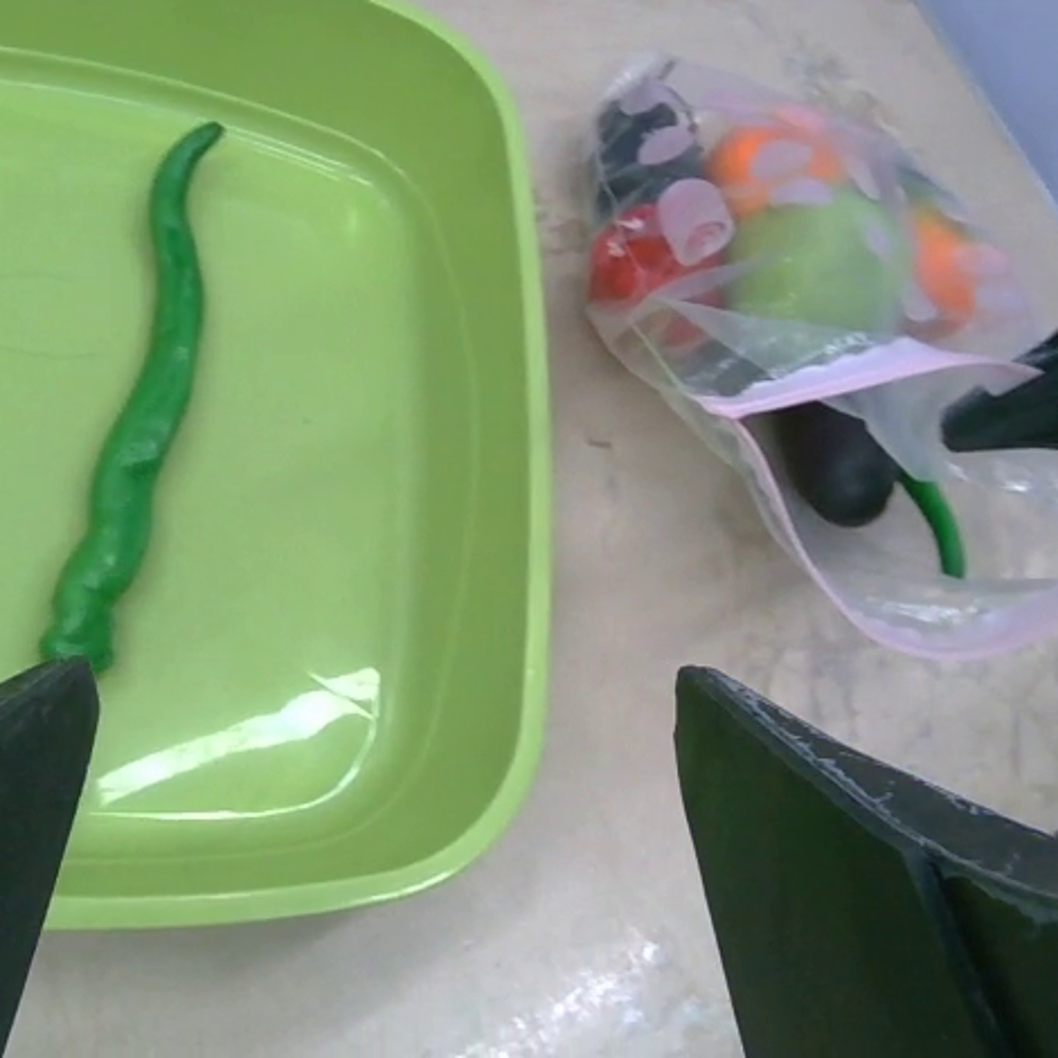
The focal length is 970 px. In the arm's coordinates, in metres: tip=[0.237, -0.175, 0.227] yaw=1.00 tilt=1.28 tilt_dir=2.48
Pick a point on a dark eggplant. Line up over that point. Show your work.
Dark eggplant: pixel (843, 473)
Where the gripper would land: (219, 836)
Gap right in the picture ≈ 0.250 m
Gap up in the picture ≈ 0.157 m
Picture right, in the arm's axes = (cos(yaw), sin(yaw)) = (cos(1.00), sin(1.00)) = (0.540, 0.841)
Picture up, in the arm's axes = (-sin(yaw), cos(yaw)) = (-0.841, 0.540)
Move = gap right × picture right + gap up × picture up = 0.250 × (0.540, 0.841) + 0.157 × (-0.841, 0.540) = (0.003, 0.295) m
Target = tip + move = (0.237, -0.175) + (0.003, 0.295) = (0.240, 0.120) m
Distance to move = √(0.003² + 0.295²) = 0.295 m
Lined up already (within 0.02 m)? 0.295 ≥ 0.02, so no
